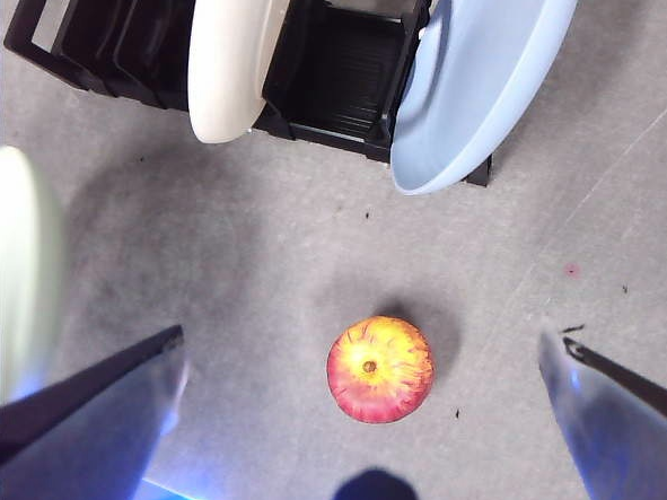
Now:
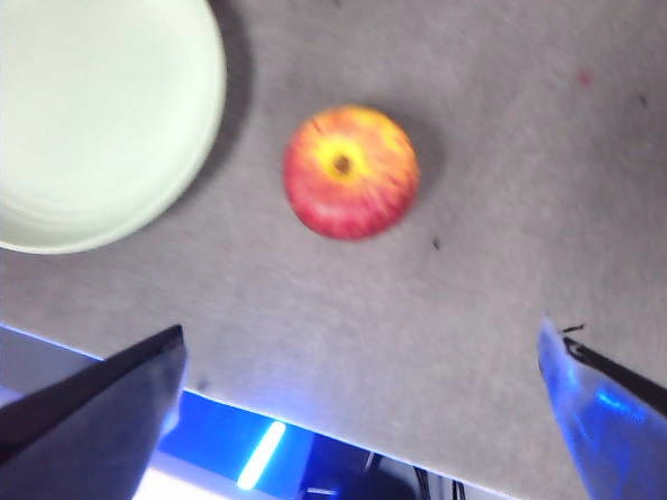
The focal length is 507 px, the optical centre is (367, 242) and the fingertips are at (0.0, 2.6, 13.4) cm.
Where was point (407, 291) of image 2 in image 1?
[435, 455]
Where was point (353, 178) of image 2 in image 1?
[377, 378]
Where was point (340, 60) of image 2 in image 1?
[371, 261]
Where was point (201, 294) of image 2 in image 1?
[273, 452]
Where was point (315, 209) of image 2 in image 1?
[350, 403]
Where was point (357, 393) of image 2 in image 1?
out of view
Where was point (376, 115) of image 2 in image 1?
[395, 324]
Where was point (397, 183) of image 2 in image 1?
[411, 383]
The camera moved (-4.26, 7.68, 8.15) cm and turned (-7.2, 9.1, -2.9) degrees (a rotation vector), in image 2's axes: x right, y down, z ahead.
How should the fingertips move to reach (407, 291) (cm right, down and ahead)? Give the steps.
Match in image 1: (435, 455)
Lens distortion: small
With the camera's turn undone = (435, 455) rotated by (7.2, -9.1, 2.9) degrees = (344, 383)
Shift in y = 383 - 291 = 92 px
Pixels from centre = 383 - 242 = 141 px
Depth = (focal length · move down - pixels from centre · move ahead) / shift = (507 · 7.68 - 141 · 8.15) / 92 = (3893.76 - 1149.15) / 92 = 2744.61 / 92 = 29.8 cm
Right of the camera = (x - centre x) · depth / focal length = (407 - 367) · 29.8 / 507 = 2.4 cm
Down from the camera = (y - centre y) · depth / focal length = (291 - 242) · 29.8 / 507 = 2.9 cm
From the fingertips = (right, down, depth) - fingertips = (2.4, 2.9, 29.8) - (0.0, 2.6, 13.4) = (2.4, 0.3, 16.4) cm
Would the fingertips close on that exact spot? no
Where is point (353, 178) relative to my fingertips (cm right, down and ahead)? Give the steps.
Match in image 1: (377, 378)
Lens distortion: small
With the camera's turn undone = (377, 378) rotated by (7.2, -9.1, 2.9) degrees = (291, 311)
Shift in y = 311 - 178 = 133 px
Pixels from centre = 311 - 242 = 69 px
Depth = (focal length · move down - pixels from centre · move ahead) / shift = (507 · 7.68 - 69 · 8.15) / 133 = (3893.76 - 562.35) / 133 = 3331.41 / 133 = 25.0 cm
Right of the camera = (x - centre x) · depth / focal length = (353 - 367) · 25.0 / 507 = -0.7 cm
Down from the camera = (y - centre y) · depth / focal length = (178 - 242) · 25.0 / 507 = -3.2 cm
From the fingertips = (right, down, depth) - fingertips = (-0.7, -3.2, 25.0) - (0.0, 2.6, 13.4) = (-0.7, -5.8, 11.6) cm
Would the fingertips close on that exact spot? no
